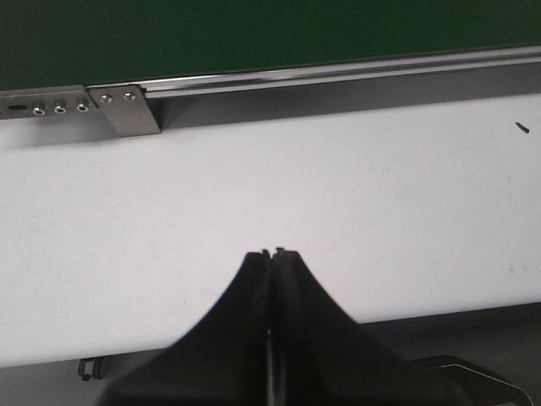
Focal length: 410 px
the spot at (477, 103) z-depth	36.2 centimeters
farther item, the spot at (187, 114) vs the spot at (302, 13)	the spot at (187, 114)
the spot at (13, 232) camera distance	31.4 centimeters
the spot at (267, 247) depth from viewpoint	31.5 centimeters
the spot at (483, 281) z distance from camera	30.9 centimeters
